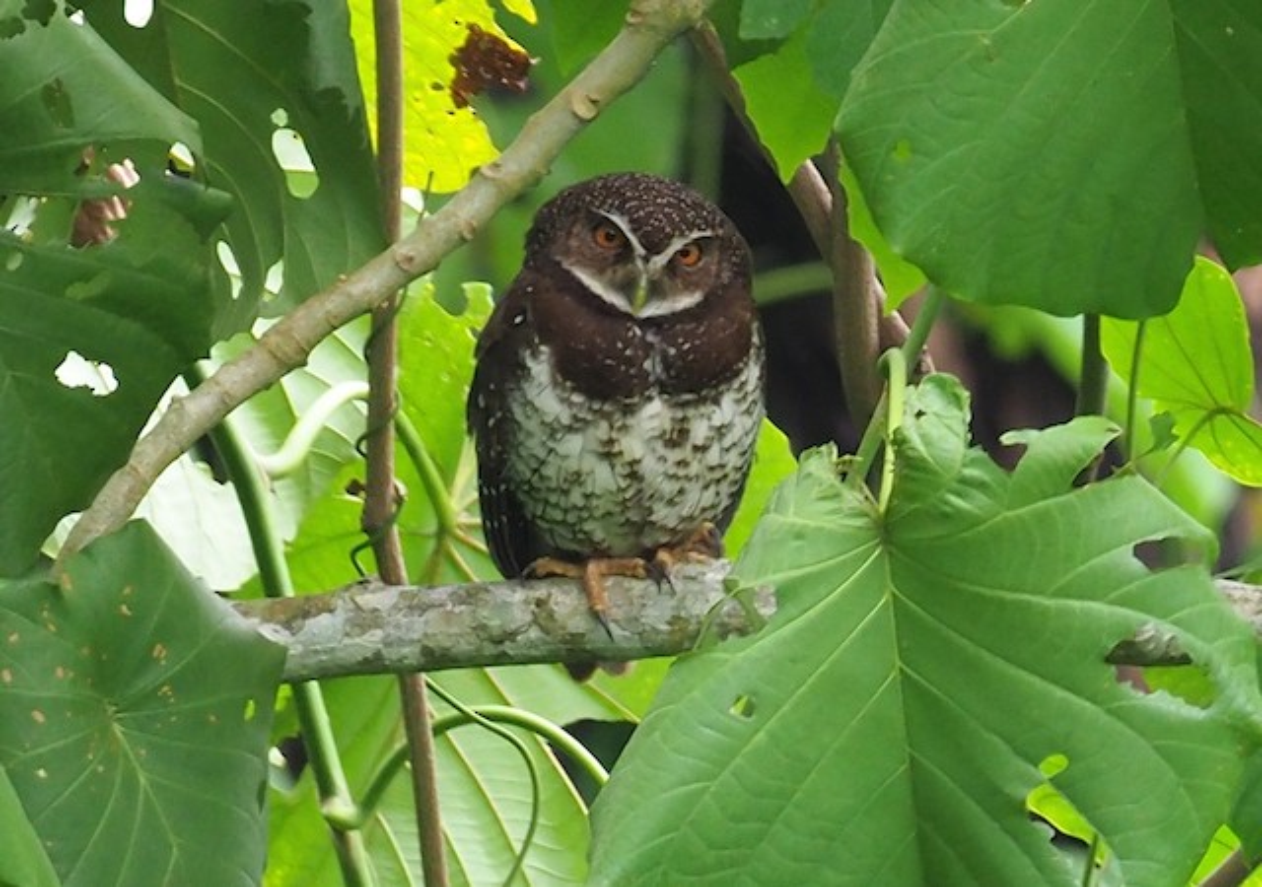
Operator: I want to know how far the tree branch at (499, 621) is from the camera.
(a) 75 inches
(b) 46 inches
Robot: (b)
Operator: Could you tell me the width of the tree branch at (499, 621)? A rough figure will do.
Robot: 1 inch
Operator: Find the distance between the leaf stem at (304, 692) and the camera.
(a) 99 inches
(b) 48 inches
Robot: (b)
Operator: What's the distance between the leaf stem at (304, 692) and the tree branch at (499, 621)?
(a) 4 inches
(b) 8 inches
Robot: (a)
